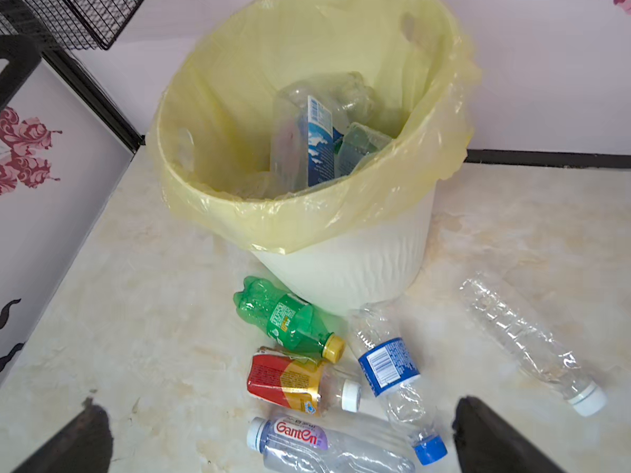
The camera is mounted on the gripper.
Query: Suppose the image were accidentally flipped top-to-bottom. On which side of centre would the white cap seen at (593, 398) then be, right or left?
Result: Right.
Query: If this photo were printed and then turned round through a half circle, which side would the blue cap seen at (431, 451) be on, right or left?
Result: Left.
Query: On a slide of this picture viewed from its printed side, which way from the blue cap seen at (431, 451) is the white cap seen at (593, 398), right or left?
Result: Right.
